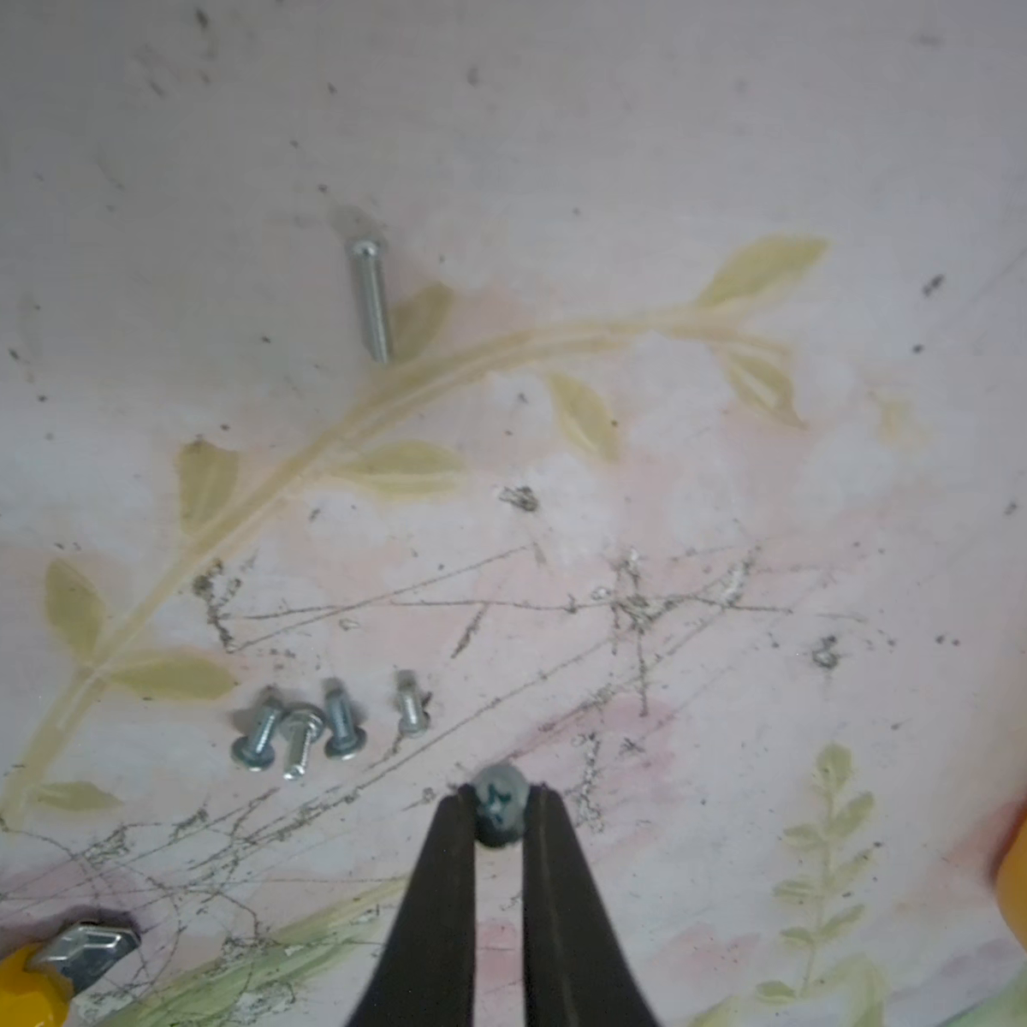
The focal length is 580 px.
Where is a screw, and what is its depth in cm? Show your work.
Location: (346, 743)
Opposite edges: (345, 759), (346, 694)
Size in the image = √((346 − 345)² + (759 − 694)²) = 65 px
Real size ≈ 1.7 cm
Depth = focal length × real size ÷ size in the image = 580 × 1.7 ÷ 65 = 15.2 cm
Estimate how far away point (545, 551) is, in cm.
14.8
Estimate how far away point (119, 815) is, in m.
0.164
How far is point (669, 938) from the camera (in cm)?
23.2
